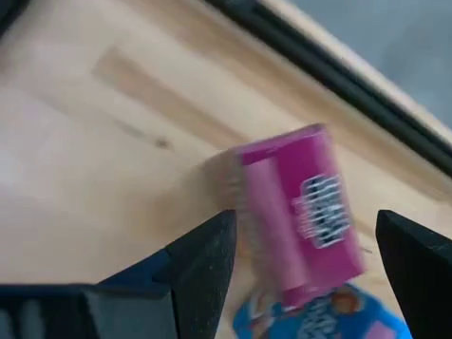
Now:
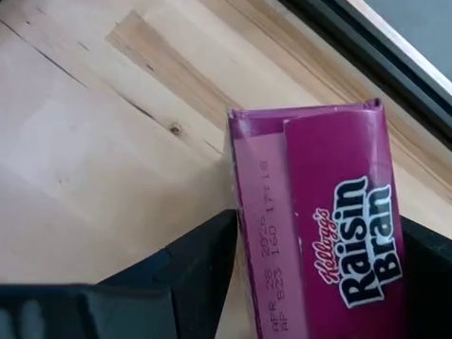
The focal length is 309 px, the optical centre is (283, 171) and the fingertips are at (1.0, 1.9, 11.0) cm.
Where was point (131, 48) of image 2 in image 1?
[116, 80]
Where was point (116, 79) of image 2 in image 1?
[106, 107]
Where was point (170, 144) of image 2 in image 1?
[160, 157]
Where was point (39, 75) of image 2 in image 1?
[36, 112]
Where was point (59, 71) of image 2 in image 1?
[54, 106]
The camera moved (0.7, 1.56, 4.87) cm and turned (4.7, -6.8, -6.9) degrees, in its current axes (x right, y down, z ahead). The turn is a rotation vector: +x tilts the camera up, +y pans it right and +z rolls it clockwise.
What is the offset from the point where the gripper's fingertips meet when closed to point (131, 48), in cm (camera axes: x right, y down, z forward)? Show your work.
In image 1: (116, 80)
Lens distortion: small
Without the rotation = (116, 80) rotated by (-4.7, 6.8, 6.9) degrees = (173, 95)
Disparity in y = 95 − 48 = 47 px
Pixels from centre = 95 − 171 = -76 px
Depth = (focal length × move down − pixels from centre × move ahead) ÷ disparity = (309 × 1.56 − (-76) × 4.87) ÷ 47 = (482.04 − (-370.12)) ÷ 47 = 852.16 ÷ 47 = 18.1 cm
Right of the camera = (x − centre x) × depth ÷ focal length = (131 − 283) × 18.1 ÷ 309 = -8.9 cm
Down from the camera = (y − centre y) × depth ÷ focal length = (48 − 171) × 18.1 ÷ 309 = -7.2 cm
From the fingertips = (right, down, depth) − fingertips = (-8.9, -7.2, 18.1) − (1.0, 1.9, 11.0) = (-9.9, -9.1, 7.1) cm
Is that point where the fingertips would close? no
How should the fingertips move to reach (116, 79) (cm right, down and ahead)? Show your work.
In image 1: (106, 107)
Lens distortion: small
Without the rotation = (106, 107) rotated by (-4.7, 6.8, 6.9) degrees = (161, 119)
Disparity in x = 161 − 116 = 45 px
Pixels from centre = 161 − 283 = -122 px
Depth = (focal length × move right − pixels from centre × move ahead) ÷ disparity = (309 × 0.7 − (-122) × 4.87) ÷ 45 = (216.3 − (-594.14)) ÷ 45 = 810.44 ÷ 45 = 18.0 cm
Right of the camera ≈ -9.8 cm
Down from the camera ≈ -5.5 cm
From the fingertips = (right, down, depth) − fingertips = (-9.8, -5.5, 18.0) − (1.0, 1.9, 11.0) = (-10.8, -7.4, 7.0) cm
Is that point where the fingertips would close? no
